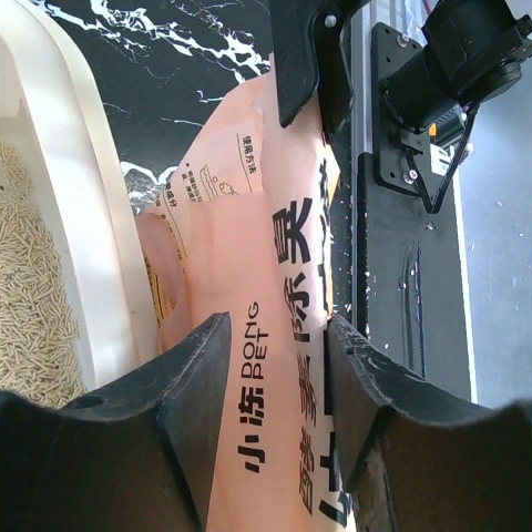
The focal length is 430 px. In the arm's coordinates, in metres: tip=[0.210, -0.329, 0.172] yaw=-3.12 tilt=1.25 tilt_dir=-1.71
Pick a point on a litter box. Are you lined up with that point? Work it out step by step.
Litter box: pixel (8, 77)
Spot straight below the gripper: (276, 326)
Error right in the picture ≈ -0.108 m
Error up in the picture ≈ 0.111 m
Picture right, in the arm's axes = (cos(yaw), sin(yaw)) = (cos(-3.12), sin(-3.12)) = (-1.000, -0.022)
Picture up, in the arm's axes = (-sin(yaw), cos(yaw)) = (0.022, -1.000)
Move = error right × picture right + error up × picture up = -0.108 × (-1.000, -0.022) + 0.111 × (0.022, -1.000) = (0.110, -0.109) m
New position = tip + move = (0.210, -0.329) + (0.110, -0.109) = (0.320, -0.438) m
Distance to move = √(0.110² + (-0.109)²) = 0.155 m
Lined up (within 0.02 m)? 0.155 ≥ 0.02, so no
